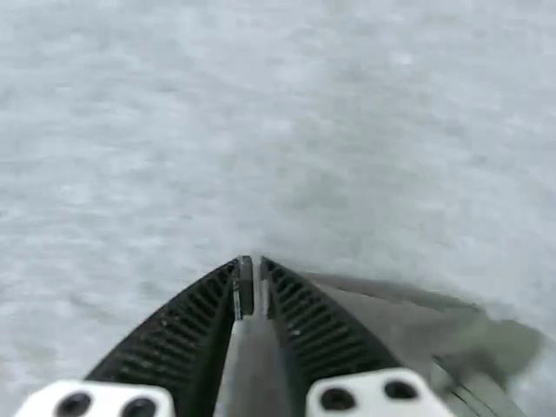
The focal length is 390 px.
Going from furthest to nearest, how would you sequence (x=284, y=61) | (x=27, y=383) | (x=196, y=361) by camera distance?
(x=284, y=61) > (x=27, y=383) > (x=196, y=361)

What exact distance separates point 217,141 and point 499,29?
0.668ft

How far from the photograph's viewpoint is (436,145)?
0.797ft

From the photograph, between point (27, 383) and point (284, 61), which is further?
point (284, 61)

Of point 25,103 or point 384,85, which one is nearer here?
point 25,103

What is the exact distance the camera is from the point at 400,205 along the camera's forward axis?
0.772 feet

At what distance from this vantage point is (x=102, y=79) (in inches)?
7.77

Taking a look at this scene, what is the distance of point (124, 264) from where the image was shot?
0.20 metres

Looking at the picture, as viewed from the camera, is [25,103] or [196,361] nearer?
[196,361]

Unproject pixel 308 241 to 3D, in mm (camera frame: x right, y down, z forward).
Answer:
(23, 21, 220)

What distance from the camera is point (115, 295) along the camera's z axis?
19.3cm

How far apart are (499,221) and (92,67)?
253 millimetres

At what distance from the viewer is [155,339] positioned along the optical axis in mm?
91

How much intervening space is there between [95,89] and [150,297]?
0.351 feet

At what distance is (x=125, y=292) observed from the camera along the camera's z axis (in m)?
0.20

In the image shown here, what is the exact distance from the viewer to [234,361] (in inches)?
7.88

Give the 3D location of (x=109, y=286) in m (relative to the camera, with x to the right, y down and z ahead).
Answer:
(-0.077, 0.040, 0.193)

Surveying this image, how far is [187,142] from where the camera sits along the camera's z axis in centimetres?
20.6

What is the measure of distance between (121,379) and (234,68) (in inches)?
6.85

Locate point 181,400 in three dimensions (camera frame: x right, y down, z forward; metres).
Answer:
(-0.016, 0.037, 0.075)

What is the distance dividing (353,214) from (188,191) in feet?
0.31

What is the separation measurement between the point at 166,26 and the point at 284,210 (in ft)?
0.38

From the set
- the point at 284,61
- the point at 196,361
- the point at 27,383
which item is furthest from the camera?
the point at 284,61
